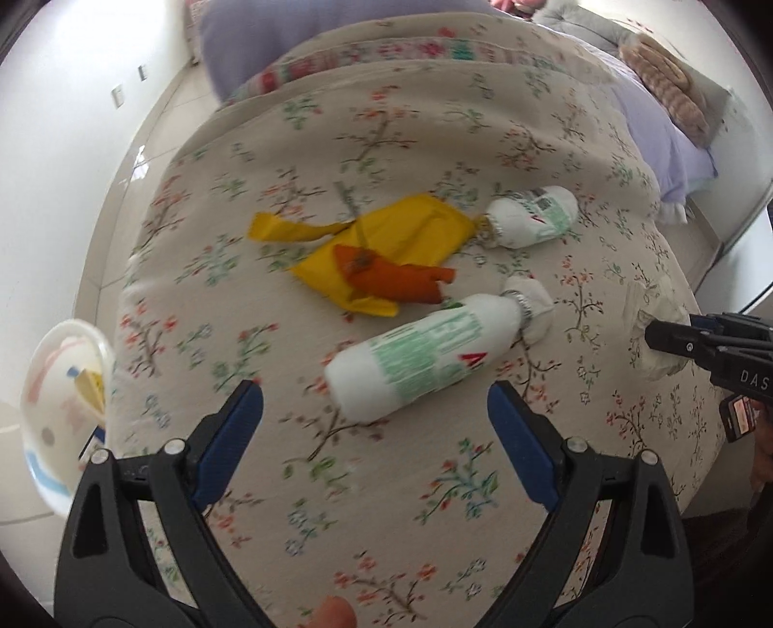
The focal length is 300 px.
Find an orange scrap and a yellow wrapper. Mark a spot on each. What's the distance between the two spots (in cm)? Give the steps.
Orange scrap: at (392, 280), depth ≈ 16.1 cm
Yellow wrapper: at (387, 242), depth ≈ 18.6 cm
Gap in the image plane ≈ 2.7 cm
Depth gap = 18.6 − 16.1 = 2.5 cm
Straight-line distance = √(gap in the image plane² + depth gap²) = √(2.7² + 2.5²) = 3.7 cm
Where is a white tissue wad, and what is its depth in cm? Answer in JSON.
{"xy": [536, 307], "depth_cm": 16.6}
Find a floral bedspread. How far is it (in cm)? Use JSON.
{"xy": [387, 160], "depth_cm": 21.5}
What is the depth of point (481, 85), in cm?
17.2
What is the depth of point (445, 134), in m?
0.191
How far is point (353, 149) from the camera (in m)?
0.207
